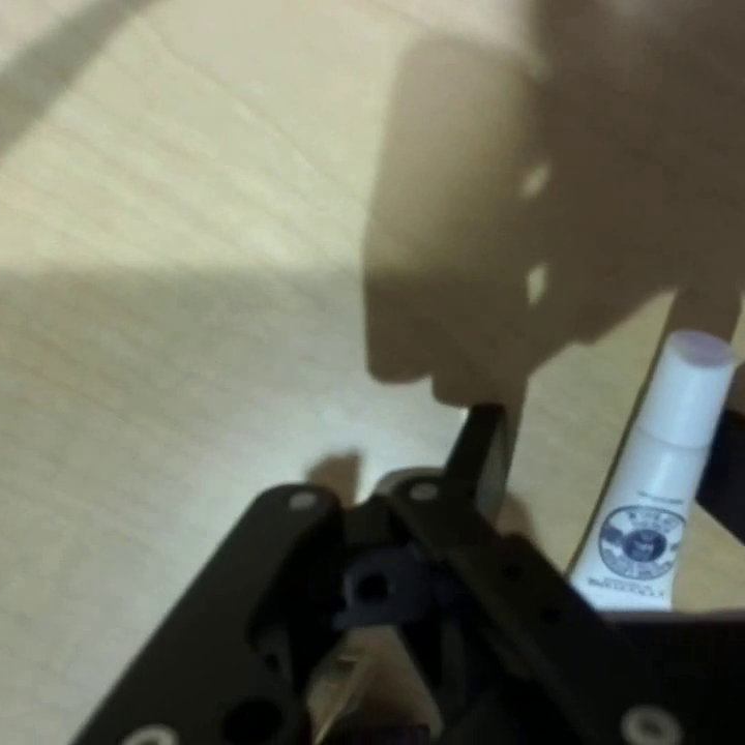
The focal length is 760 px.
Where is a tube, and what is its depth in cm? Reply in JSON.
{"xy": [660, 477], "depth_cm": 14.4}
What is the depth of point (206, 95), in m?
0.142
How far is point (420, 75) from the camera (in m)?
0.139
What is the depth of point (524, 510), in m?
0.172
